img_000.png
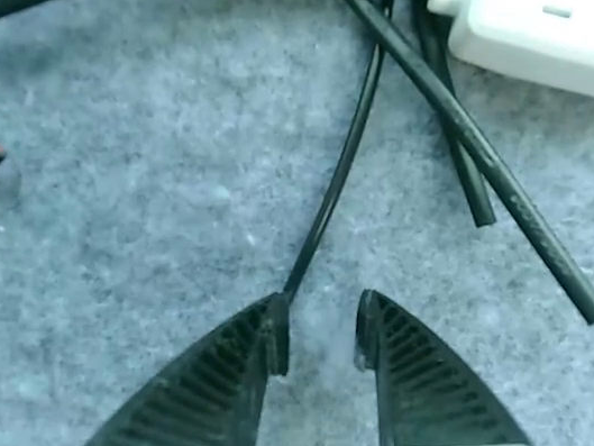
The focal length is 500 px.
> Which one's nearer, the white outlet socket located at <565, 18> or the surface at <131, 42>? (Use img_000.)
The white outlet socket located at <565, 18>
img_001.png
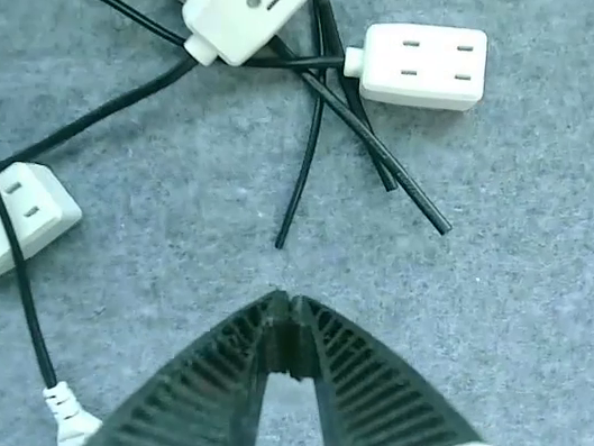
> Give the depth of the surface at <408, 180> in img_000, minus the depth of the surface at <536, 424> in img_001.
-0.096 metres
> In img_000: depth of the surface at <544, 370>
~0.131 metres
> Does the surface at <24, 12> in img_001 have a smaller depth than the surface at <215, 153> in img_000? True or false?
False
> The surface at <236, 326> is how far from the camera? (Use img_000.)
~0.109 metres
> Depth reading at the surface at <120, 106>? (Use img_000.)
~0.129 metres
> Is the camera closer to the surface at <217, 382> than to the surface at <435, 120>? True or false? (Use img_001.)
True
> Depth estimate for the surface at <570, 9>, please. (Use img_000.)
~0.107 metres
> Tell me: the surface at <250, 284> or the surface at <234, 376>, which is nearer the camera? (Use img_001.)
The surface at <234, 376>
